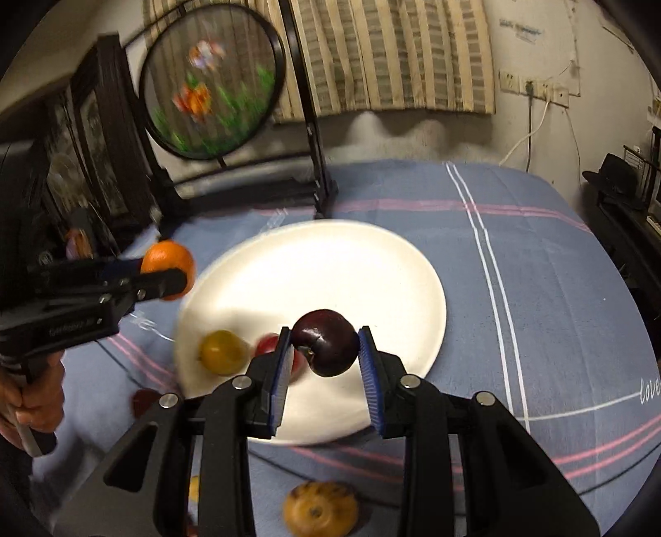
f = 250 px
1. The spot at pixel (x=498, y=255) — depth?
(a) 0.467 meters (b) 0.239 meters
b
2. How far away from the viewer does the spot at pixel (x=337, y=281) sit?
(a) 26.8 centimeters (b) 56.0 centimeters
a
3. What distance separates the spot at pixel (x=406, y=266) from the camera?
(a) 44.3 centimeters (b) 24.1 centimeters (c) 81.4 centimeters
b
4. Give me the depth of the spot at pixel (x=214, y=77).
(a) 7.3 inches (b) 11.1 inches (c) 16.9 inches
b
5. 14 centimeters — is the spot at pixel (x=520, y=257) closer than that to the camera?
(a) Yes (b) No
b
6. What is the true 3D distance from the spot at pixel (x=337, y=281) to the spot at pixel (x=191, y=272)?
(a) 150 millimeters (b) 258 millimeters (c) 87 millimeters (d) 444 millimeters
a
